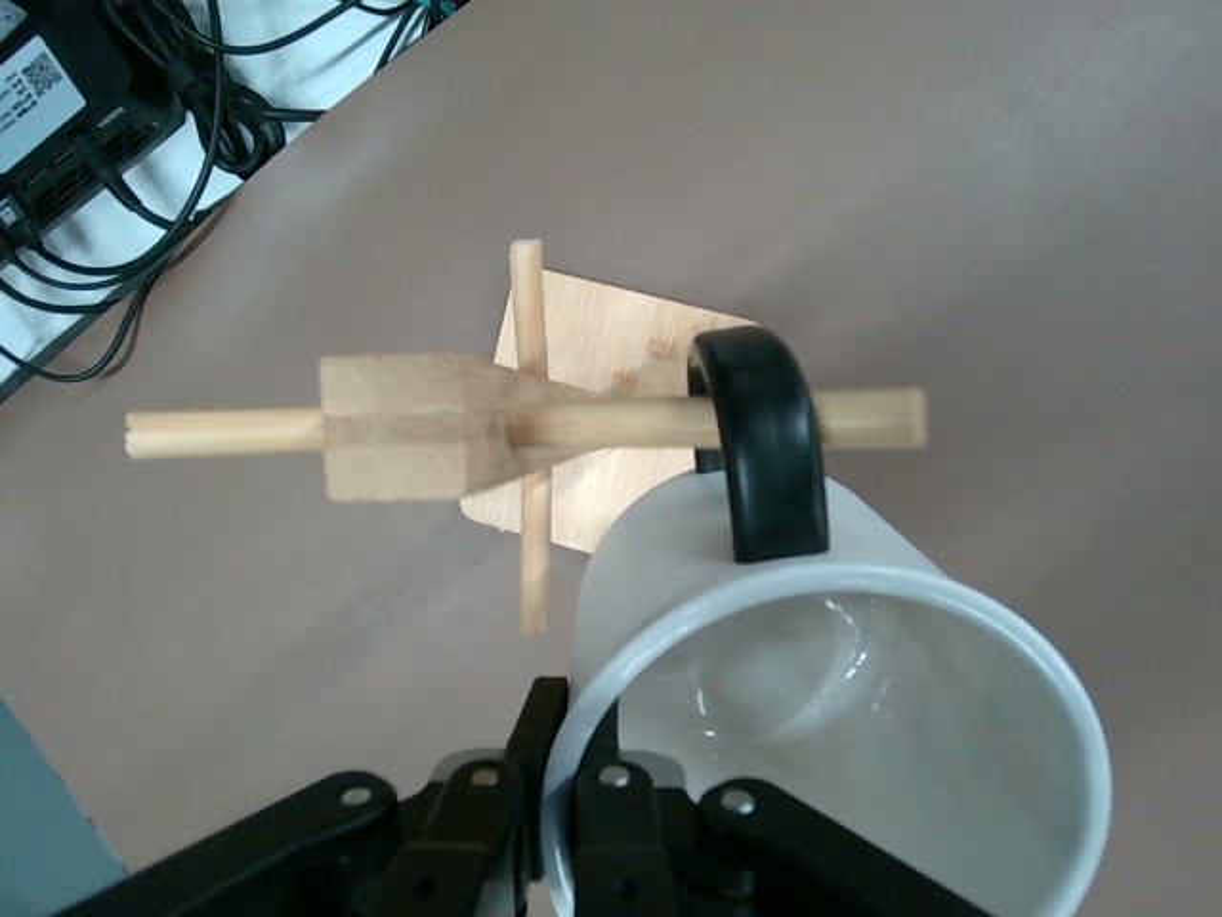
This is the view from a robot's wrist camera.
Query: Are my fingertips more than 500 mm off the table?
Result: no
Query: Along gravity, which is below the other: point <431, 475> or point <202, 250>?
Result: point <202, 250>
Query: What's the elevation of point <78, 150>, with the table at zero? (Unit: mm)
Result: 30 mm
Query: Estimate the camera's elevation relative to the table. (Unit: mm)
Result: 461 mm
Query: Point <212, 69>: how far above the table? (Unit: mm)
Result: 18 mm
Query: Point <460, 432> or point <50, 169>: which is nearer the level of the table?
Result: point <50, 169>
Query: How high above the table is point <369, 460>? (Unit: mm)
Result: 340 mm
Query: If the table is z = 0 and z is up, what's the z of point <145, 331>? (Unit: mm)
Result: 0 mm
